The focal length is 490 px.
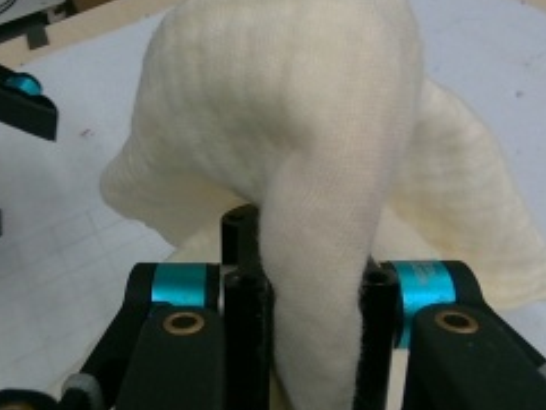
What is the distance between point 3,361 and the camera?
0.24 meters

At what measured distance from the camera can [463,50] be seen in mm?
387

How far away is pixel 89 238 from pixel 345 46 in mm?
245

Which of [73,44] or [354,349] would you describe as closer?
[354,349]

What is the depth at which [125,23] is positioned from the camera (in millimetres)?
481

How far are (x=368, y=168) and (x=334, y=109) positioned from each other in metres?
0.01

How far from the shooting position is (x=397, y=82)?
8.6cm

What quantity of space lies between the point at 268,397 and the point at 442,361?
0.124ft

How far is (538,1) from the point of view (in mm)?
428

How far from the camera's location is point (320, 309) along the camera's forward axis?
8.0 cm

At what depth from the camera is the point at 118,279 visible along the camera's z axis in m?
0.27

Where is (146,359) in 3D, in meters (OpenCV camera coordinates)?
(-0.016, 0.020, 0.061)

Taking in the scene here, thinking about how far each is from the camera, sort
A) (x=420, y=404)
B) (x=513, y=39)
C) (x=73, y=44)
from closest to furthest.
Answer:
(x=420, y=404)
(x=513, y=39)
(x=73, y=44)

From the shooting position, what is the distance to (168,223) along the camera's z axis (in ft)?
0.57

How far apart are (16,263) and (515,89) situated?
1.130 ft

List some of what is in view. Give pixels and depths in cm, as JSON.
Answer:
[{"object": "cream cloth", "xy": [313, 125], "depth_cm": 8.3}]

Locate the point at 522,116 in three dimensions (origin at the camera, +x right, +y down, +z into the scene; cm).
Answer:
(16.0, -5.7, 33.3)

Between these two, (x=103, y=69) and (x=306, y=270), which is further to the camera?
(x=103, y=69)
